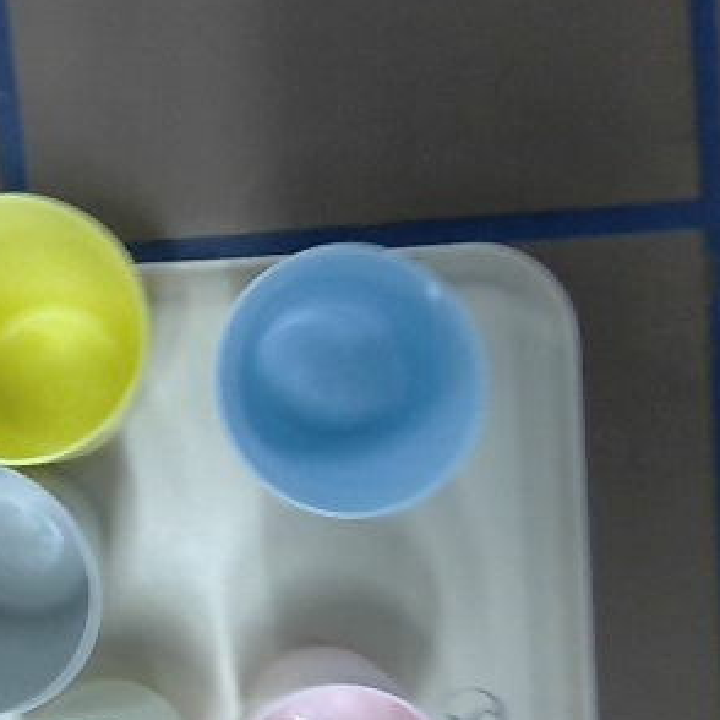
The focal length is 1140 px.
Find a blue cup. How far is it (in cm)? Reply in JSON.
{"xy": [348, 368], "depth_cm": 37.8}
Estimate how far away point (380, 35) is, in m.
0.385
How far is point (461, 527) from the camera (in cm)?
40.2
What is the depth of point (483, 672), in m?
0.409
